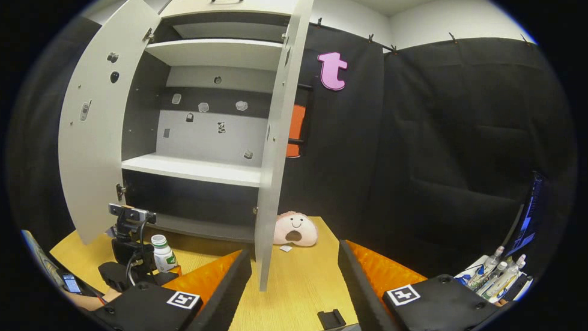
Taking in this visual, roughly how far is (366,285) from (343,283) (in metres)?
0.657

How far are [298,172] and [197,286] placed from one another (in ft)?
3.271

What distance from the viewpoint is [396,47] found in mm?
1073

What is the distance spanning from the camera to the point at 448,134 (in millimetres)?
749

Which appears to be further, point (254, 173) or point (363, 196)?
point (363, 196)

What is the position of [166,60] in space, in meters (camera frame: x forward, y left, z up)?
(0.542, 0.521, 0.490)

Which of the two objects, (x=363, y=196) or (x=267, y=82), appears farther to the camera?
(x=363, y=196)

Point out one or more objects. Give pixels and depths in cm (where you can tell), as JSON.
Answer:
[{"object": "wooden worktop", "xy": [295, 300], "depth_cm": 46.3}, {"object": "cabinet", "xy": [205, 169]}, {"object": "plush toy", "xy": [295, 229], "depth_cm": 77.3}]

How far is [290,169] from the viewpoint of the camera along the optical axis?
1.061m

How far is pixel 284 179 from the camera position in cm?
106.4

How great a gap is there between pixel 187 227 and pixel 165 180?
0.311m

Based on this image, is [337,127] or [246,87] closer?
[246,87]

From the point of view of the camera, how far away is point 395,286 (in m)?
0.072

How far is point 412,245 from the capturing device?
87.9 centimetres

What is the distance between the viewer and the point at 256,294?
0.467 metres

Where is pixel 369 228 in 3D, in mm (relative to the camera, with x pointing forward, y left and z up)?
(1160, -508, -480)

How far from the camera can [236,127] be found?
783mm

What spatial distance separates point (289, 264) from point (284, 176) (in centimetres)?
54.9
